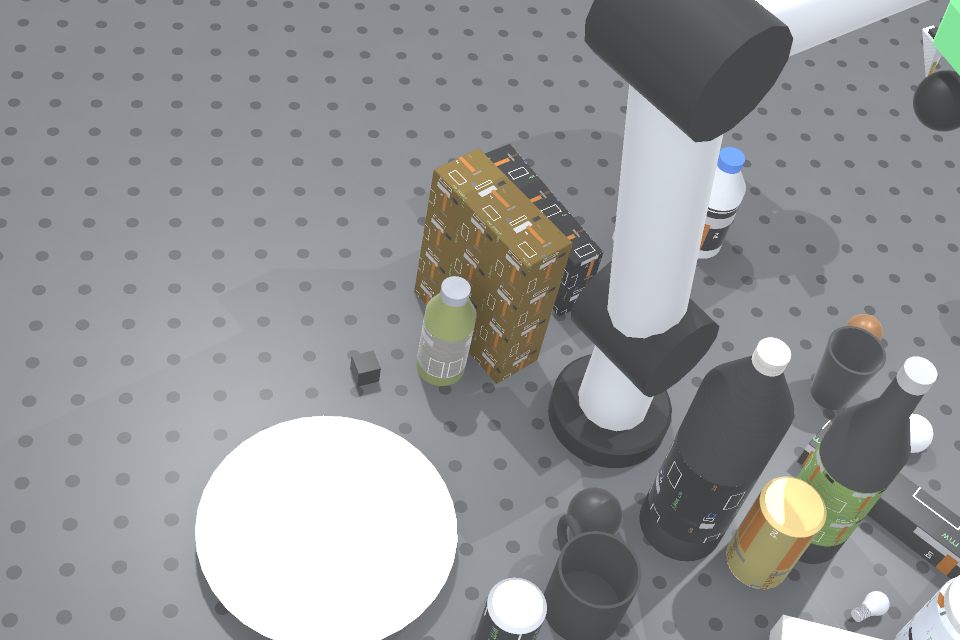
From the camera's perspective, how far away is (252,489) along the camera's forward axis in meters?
1.322

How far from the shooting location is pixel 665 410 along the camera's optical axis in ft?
4.652

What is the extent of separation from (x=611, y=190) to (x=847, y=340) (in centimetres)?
35.6

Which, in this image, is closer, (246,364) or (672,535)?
(672,535)

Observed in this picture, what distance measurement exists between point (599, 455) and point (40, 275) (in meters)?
0.643

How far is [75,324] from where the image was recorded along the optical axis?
142.1 cm

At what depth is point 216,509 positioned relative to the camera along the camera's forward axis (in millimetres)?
1294

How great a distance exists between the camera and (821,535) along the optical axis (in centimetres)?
132.3

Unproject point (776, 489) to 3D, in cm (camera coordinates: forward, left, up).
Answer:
(127.3, -28.7, -16.4)

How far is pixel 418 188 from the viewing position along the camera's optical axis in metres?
1.608

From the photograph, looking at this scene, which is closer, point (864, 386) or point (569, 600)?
point (569, 600)

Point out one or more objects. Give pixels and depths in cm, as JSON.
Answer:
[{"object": "cube", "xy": [365, 368], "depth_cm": 140.9}, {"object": "plate", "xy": [326, 531], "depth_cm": 131.1}]

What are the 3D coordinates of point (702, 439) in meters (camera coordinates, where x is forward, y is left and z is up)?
(1.198, -0.202, -0.109)

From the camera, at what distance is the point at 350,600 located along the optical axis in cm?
127.0

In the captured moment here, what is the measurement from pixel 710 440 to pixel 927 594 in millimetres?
359

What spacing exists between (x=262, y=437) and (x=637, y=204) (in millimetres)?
494

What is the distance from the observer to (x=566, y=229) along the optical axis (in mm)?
1472

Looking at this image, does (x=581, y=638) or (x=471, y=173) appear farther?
(x=471, y=173)
